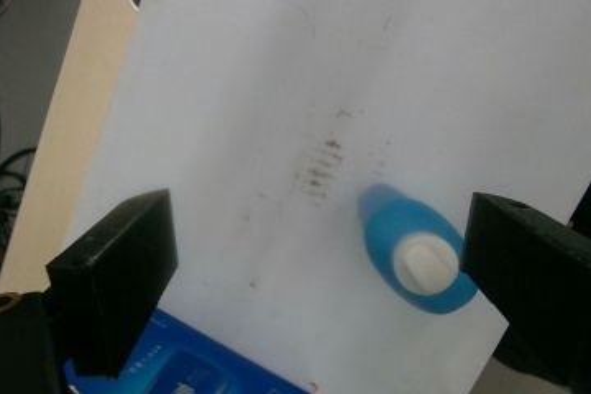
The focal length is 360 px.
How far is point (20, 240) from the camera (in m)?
0.48
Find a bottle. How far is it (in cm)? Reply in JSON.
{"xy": [417, 265], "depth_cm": 18.4}
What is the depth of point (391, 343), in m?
0.38
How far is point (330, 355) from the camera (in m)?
0.40
